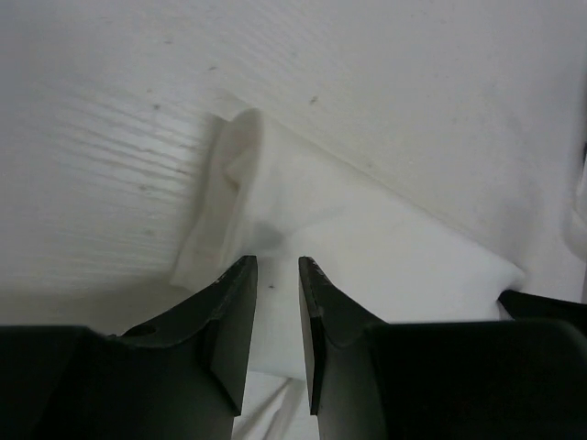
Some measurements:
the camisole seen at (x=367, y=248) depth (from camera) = 8 inches
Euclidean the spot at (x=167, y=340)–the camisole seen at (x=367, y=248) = 6 inches
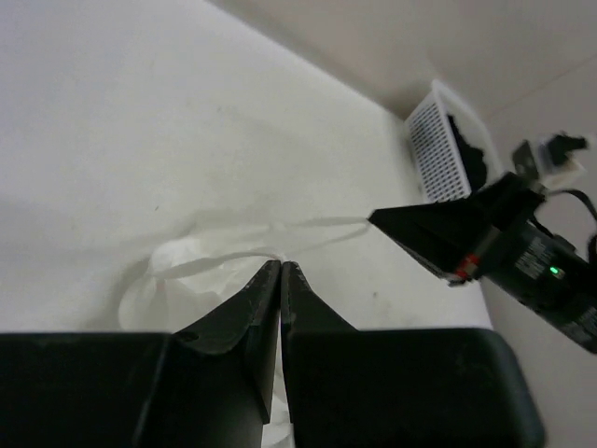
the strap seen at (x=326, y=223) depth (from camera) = 21 inches
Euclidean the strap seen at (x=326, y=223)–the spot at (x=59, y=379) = 20 inches
